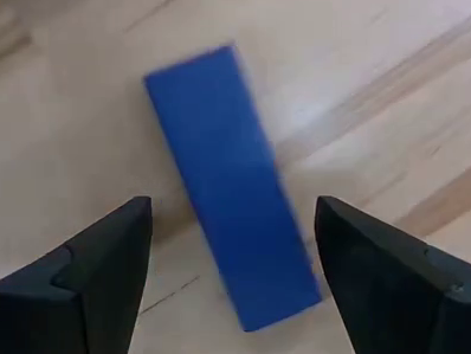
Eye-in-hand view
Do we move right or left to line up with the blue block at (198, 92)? Left.
